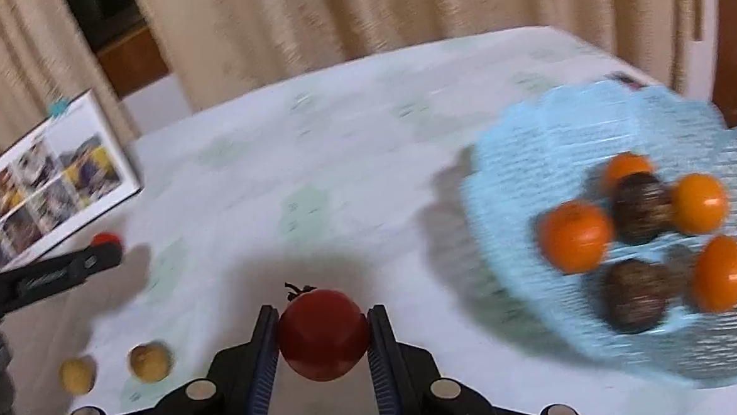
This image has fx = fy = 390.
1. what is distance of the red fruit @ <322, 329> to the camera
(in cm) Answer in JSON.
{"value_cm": 10.6}
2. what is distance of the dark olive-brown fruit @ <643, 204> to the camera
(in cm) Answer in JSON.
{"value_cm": 14.7}
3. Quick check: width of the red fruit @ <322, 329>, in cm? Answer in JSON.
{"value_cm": 2.6}
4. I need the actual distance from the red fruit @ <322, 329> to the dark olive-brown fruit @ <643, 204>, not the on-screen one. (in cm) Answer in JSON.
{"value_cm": 17.5}
